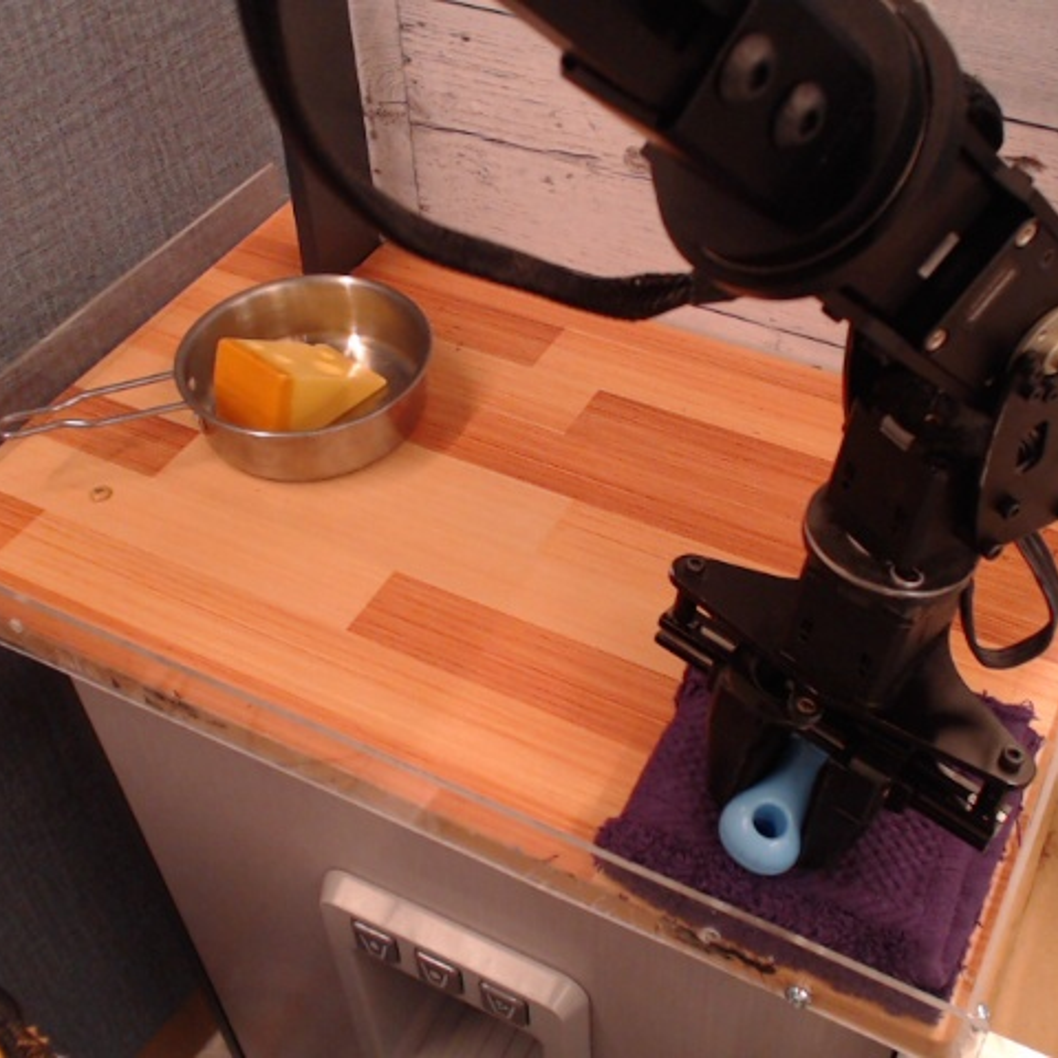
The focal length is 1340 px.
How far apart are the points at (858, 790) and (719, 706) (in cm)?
4.2
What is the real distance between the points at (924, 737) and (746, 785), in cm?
6.9
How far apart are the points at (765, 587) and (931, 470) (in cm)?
8.6
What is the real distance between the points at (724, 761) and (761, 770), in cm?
2.1
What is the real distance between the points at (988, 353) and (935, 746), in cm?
11.2
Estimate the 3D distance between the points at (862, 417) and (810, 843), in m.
0.129
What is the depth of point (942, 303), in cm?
23.2
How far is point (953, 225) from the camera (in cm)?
22.4
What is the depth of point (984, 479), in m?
0.266
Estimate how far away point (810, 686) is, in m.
0.327
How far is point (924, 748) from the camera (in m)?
0.319
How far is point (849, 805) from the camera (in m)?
0.338
